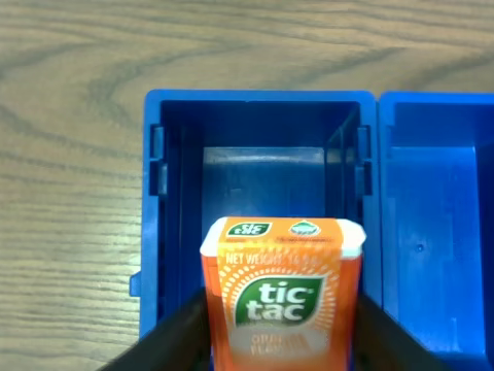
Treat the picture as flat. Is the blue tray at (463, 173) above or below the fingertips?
Above
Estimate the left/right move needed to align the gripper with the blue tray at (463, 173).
Right 12 centimetres
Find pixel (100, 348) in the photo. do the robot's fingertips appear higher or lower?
Higher
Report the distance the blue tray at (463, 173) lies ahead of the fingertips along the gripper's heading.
14 centimetres
